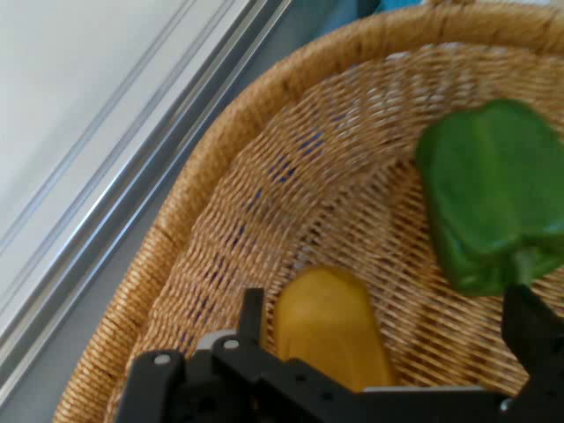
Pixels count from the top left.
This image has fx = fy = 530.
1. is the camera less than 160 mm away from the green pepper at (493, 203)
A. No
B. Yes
A
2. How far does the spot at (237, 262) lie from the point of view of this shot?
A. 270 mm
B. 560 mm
A
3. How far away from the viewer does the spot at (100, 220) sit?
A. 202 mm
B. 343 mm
B
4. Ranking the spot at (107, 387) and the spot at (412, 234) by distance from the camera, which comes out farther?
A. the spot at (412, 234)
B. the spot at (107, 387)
A
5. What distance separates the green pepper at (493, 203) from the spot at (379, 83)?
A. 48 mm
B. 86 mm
B
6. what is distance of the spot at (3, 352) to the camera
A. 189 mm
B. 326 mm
B
